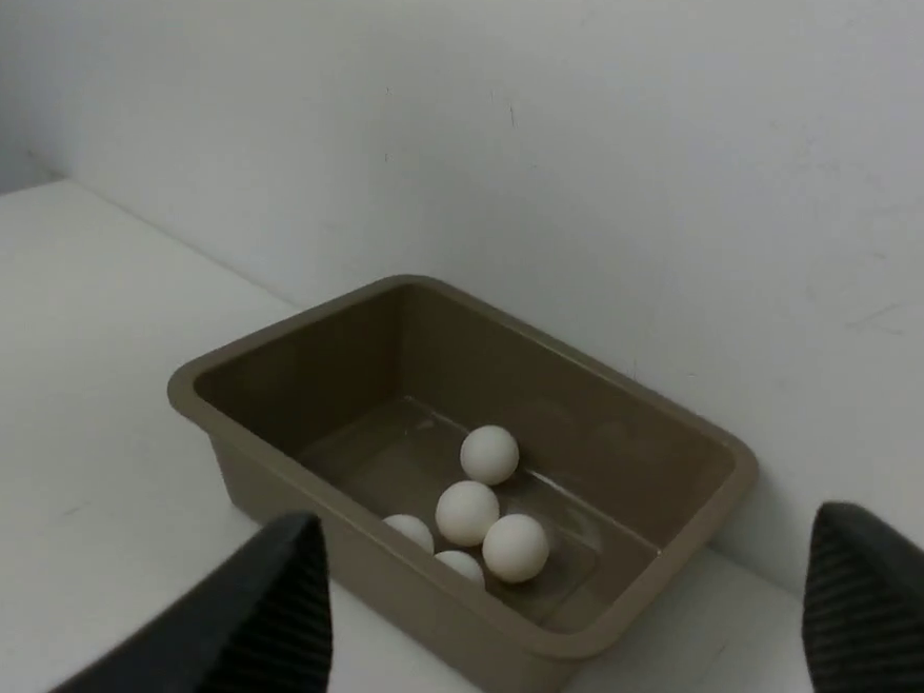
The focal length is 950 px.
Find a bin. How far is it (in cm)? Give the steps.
Position in the image: (584, 420)
Edges: (346, 586), (538, 330)
Size in pixels = sqrt((538 - 346)^2 + (586 - 330)^2) = 320 px
True size ≈ 21.5 cm
Depth = focal length * true size / size in pixels = 950 * 21.5 / 320 = 63.8 cm
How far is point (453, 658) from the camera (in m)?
0.54
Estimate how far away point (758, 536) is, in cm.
64.1
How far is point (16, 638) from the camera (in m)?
0.51
